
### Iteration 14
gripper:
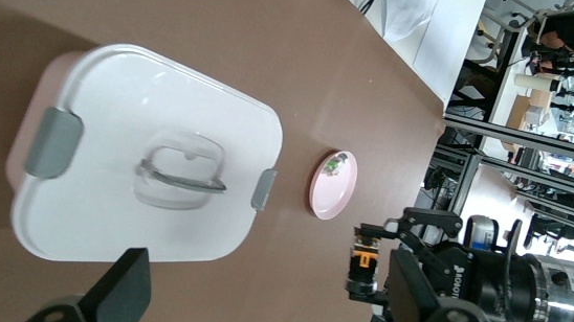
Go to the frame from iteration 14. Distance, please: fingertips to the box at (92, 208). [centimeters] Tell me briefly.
Around 32.4 centimeters to the box at (92, 208).

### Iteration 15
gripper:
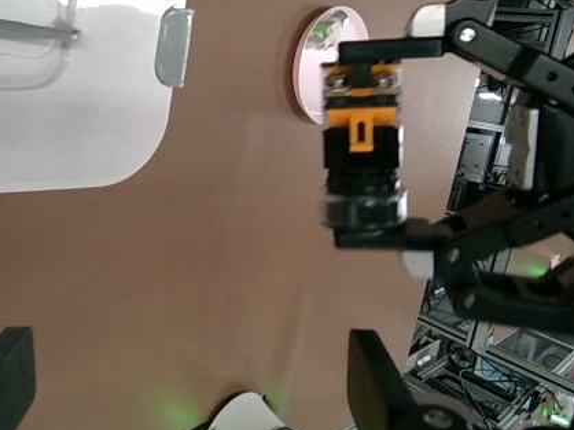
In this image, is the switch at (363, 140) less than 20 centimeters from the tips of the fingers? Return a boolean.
True
